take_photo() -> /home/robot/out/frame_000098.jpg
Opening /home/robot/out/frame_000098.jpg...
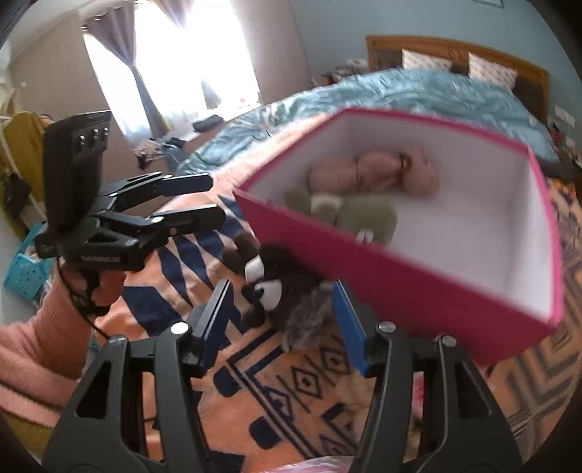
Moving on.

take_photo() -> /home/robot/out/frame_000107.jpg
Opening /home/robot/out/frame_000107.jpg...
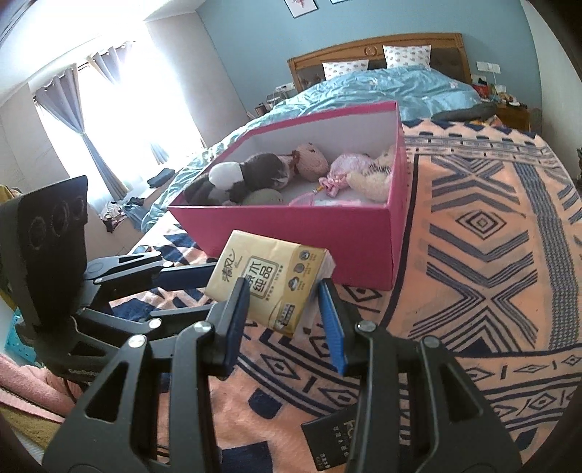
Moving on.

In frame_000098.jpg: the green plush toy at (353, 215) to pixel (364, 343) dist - 15.0 cm.
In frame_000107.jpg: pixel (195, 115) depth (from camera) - 221.0 cm.
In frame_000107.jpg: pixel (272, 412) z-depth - 14.4 cm.
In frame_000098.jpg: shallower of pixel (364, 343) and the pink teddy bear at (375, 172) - Pixel (364, 343).
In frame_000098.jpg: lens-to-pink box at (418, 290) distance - 12.0 cm.
